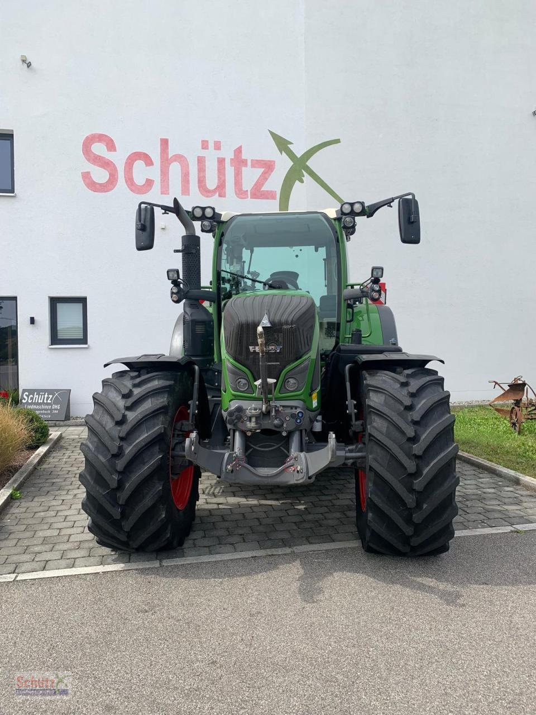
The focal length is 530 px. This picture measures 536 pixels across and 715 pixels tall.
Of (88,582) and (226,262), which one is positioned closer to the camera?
(88,582)

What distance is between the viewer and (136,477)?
11.1ft

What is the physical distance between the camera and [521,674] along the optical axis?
238 centimetres

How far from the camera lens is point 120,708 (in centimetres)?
221

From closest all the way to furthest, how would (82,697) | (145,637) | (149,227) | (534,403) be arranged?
1. (82,697)
2. (145,637)
3. (149,227)
4. (534,403)

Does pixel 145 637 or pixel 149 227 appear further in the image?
pixel 149 227

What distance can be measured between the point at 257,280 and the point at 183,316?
2.61 ft

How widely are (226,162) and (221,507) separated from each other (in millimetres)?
7293

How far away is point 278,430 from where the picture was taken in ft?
11.8

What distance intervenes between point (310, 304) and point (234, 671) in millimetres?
2361

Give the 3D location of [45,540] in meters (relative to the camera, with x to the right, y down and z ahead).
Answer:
(-1.71, 1.41, 4.09)

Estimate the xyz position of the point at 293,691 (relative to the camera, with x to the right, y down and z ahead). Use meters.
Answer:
(0.11, 1.44, 2.29)

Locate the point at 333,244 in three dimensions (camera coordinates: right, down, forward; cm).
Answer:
(58, -101, 475)

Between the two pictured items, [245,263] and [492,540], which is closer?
[492,540]

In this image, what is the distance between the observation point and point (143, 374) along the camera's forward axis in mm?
3916

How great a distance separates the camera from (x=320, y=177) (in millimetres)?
10445

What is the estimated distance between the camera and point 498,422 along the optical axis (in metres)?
8.51

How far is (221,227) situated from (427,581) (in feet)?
10.9

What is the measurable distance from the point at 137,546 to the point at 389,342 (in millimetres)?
3643

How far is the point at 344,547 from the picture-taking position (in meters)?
3.79

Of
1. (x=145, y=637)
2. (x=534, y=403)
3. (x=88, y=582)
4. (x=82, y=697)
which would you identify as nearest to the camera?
(x=82, y=697)

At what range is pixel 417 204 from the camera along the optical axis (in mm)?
4367

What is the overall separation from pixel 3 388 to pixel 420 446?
8736 millimetres
